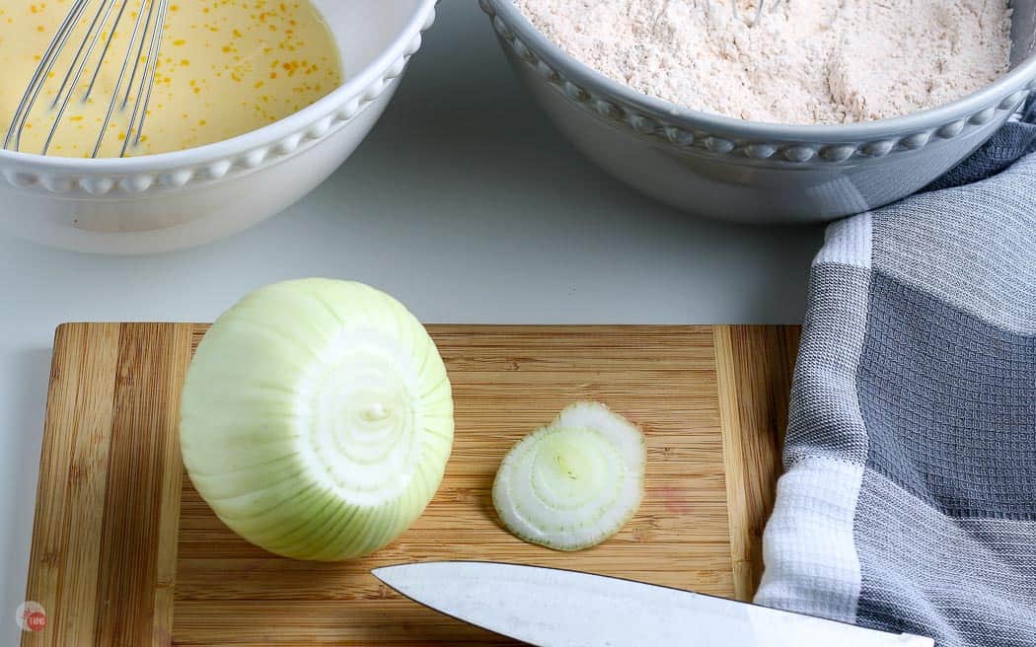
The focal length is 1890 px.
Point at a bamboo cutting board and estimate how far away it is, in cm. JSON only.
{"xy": [499, 387], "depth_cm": 70.2}
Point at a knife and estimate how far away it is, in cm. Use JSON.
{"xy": [612, 611], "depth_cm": 63.1}
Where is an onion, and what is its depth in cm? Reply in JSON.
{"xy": [317, 419], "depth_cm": 61.7}
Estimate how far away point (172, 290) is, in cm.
73.2
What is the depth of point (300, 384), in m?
0.617
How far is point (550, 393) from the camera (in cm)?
70.2
